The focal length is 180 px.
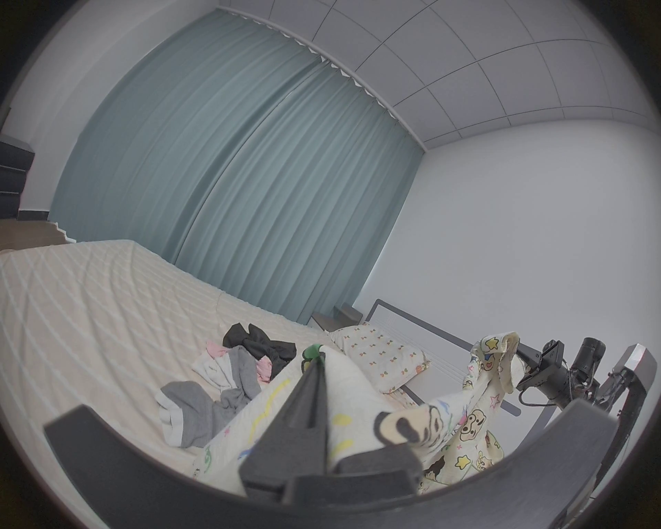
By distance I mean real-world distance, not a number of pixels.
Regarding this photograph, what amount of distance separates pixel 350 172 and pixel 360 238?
660 mm

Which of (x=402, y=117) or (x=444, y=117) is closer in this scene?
(x=444, y=117)

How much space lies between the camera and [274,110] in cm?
119.7

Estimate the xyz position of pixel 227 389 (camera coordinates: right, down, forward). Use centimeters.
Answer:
(-26.7, 32.9, 36.8)

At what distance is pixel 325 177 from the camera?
1.503 metres

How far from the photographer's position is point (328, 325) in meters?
1.594

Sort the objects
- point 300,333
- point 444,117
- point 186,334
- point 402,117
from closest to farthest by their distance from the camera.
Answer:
1. point 186,334
2. point 300,333
3. point 444,117
4. point 402,117

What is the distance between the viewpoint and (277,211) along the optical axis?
54.24 inches

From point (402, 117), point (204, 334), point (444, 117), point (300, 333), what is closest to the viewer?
point (204, 334)

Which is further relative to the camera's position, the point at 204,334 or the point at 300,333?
the point at 300,333

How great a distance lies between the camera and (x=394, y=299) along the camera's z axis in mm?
1433

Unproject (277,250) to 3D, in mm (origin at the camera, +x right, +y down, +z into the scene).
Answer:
(-422, -114, 1439)

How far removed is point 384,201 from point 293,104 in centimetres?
132.3

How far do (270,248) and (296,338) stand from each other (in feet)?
2.447

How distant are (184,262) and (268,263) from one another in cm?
67.5

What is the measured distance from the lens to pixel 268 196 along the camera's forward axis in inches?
52.67

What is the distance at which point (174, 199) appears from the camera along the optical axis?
1.020 m

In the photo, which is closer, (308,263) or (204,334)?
(204,334)

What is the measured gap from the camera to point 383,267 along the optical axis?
1.747m

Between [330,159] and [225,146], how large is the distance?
0.904 meters

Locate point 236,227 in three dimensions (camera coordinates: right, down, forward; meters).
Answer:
(-0.718, -0.283, 1.271)

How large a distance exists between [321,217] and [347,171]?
1.757 feet

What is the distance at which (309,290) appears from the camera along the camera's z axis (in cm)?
162.4
